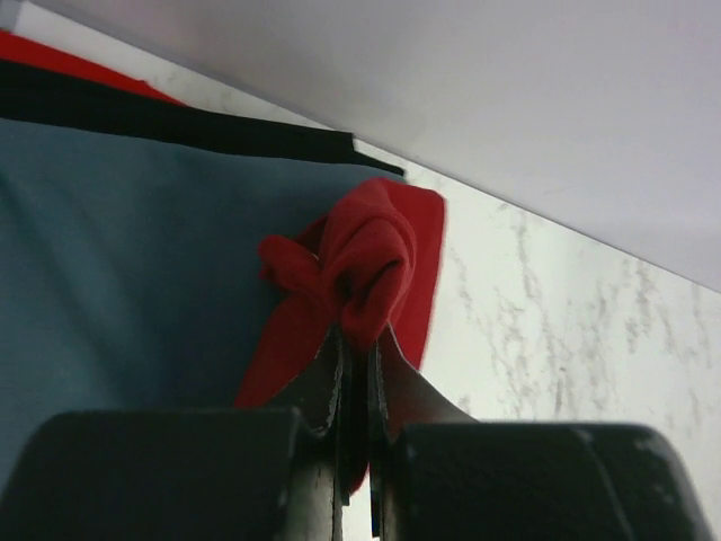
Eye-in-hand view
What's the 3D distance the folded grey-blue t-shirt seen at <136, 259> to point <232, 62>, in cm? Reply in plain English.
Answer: The distance of the folded grey-blue t-shirt seen at <136, 259> from point <232, 62> is about 17.2cm.
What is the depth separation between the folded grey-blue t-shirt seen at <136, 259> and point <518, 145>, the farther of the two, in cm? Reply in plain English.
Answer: Taking the folded grey-blue t-shirt seen at <136, 259> as the reference, point <518, 145> is farther away by 13.5cm.
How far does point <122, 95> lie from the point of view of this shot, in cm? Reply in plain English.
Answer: Point <122, 95> sits 26.0cm from the camera.
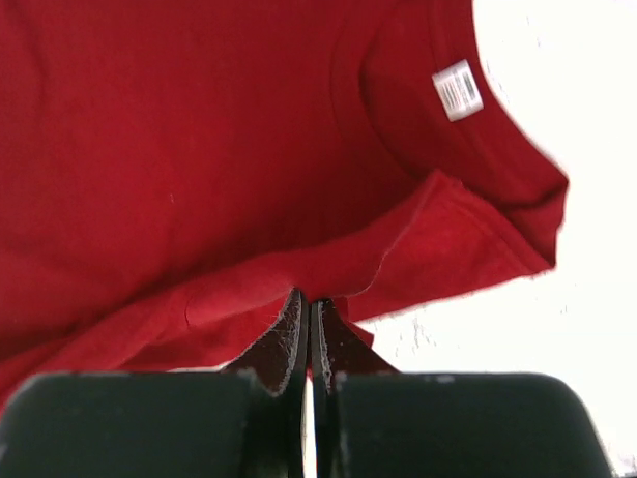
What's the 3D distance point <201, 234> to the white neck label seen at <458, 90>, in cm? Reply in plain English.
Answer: The distance of point <201, 234> from the white neck label seen at <458, 90> is about 20.5cm.
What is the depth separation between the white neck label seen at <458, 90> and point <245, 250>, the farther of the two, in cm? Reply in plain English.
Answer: Taking the white neck label seen at <458, 90> as the reference, point <245, 250> is farther away by 6.8cm.
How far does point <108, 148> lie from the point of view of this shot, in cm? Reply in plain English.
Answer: Point <108, 148> sits 30.1cm from the camera.
